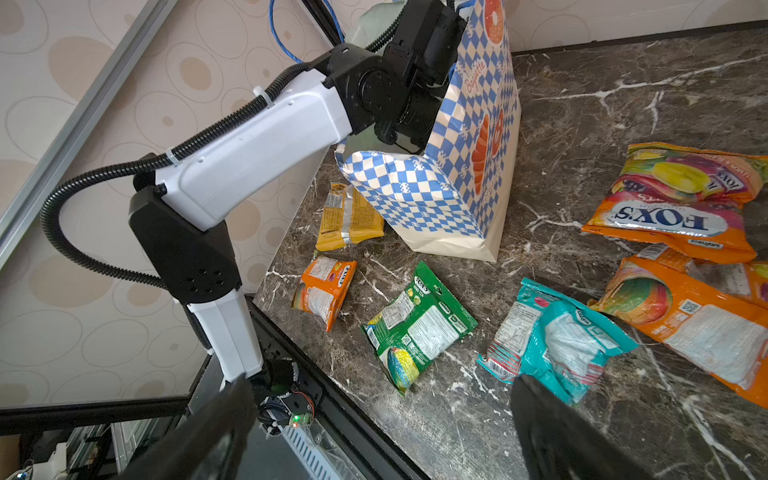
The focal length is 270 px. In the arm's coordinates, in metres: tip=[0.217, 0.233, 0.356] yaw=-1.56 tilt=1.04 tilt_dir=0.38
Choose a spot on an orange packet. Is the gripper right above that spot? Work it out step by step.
Orange packet: at (685, 328)
Spot straight below the gripper: (518, 387)
Offset right in the image ≈ 0.170 m
Offset up in the image ≈ 0.051 m
Image right, in the arm's axes = (cos(yaw), sin(yaw)) = (cos(-1.56), sin(-1.56)) = (0.011, -1.000)
Image up, in the arm's axes = (-sin(yaw), cos(yaw)) = (1.000, 0.011)
Move = offset right × image right + offset up × image up = 0.170 × (0.011, -1.000) + 0.051 × (1.000, 0.011) = (0.053, -0.169) m
Goal = tip + move = (0.217, 0.233) + (0.053, -0.169) = (0.270, 0.064) m
Distance to move = √(0.053² + (-0.169)²) = 0.177 m
Lined up (within 0.02 m)? 0.177 ≥ 0.02, so no
